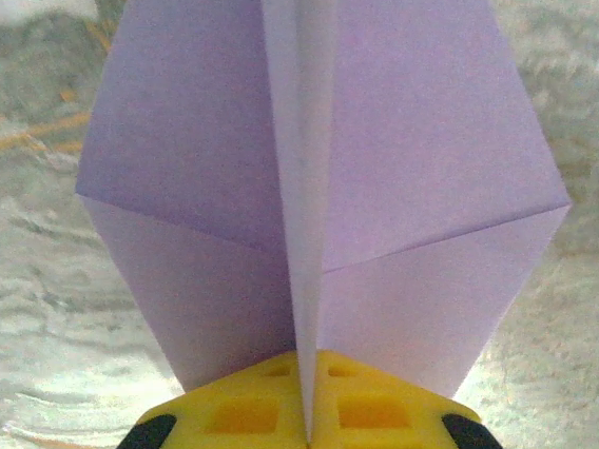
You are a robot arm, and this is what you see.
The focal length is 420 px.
The camera is separated from the spot at (466, 138) by 80 millimetres.
The distance between the lens and the spot at (388, 98) is 76 millimetres.
distance from the spot at (557, 47) to the spot at (529, 151) is roughly 68 millimetres
The image puts the spot at (255, 52) at a depth of 77 millimetres.
Comparing how far the spot at (557, 47) and the spot at (375, 290) are from the camera, the farther is the spot at (557, 47).
